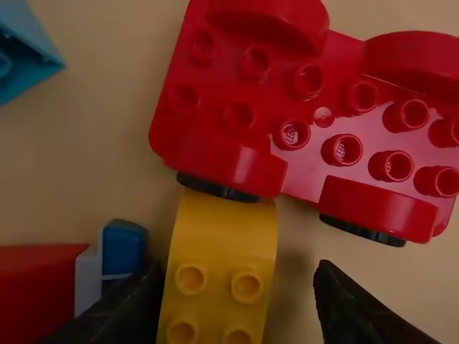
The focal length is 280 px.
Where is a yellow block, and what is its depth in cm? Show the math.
Position in the image: (215, 276)
Edges: (168, 258), (273, 271)
Apparent size = sqrt((273 - 168)^2 + (271 - 258)^2) = 106 px
Physical size: about 3.0 cm
Depth = focal length * physical size / apparent size = 280 * 3.0 / 106 = 7.9 cm
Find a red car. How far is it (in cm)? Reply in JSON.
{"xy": [323, 117], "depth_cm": 8.2}
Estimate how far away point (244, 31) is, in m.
0.077
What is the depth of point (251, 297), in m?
0.078
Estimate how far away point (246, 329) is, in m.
0.079
